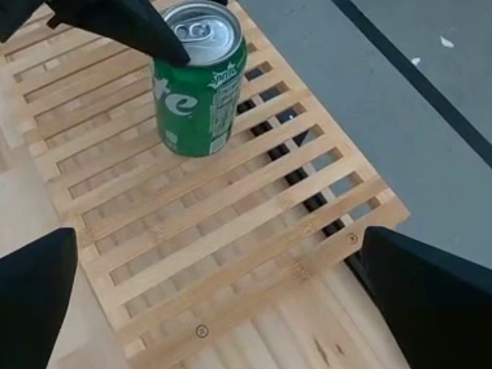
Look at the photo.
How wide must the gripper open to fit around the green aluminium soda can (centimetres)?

5.9 centimeters

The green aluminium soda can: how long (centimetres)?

11.7 centimeters

